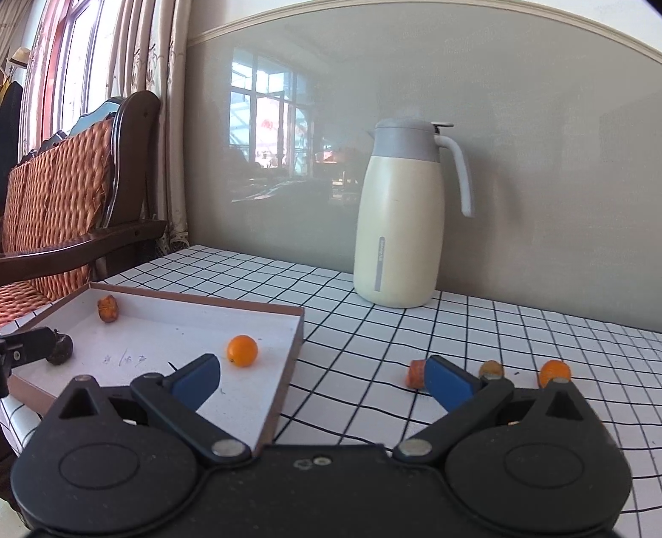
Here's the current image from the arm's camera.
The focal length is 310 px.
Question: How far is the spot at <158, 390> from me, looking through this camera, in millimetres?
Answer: Roughly 73 millimetres

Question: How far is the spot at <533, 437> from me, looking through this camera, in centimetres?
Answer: Roughly 5.2 centimetres

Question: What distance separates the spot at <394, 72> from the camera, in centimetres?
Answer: Roughly 48.7 centimetres

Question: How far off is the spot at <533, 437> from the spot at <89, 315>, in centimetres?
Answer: Roughly 50.2 centimetres

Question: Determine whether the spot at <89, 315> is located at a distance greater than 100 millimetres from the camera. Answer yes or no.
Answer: Yes

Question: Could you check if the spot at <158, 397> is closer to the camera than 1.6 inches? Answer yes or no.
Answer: No

